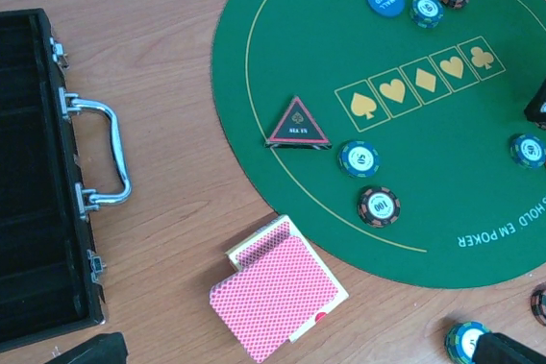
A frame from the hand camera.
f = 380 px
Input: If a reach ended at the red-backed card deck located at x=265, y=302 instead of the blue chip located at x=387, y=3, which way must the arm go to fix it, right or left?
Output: Right.
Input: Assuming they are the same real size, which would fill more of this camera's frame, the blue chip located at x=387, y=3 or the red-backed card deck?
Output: The red-backed card deck.
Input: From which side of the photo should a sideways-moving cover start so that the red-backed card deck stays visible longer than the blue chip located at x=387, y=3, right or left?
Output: Right.
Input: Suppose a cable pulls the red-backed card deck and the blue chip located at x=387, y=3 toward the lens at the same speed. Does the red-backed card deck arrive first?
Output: Yes.
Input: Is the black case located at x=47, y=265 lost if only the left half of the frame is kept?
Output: No.
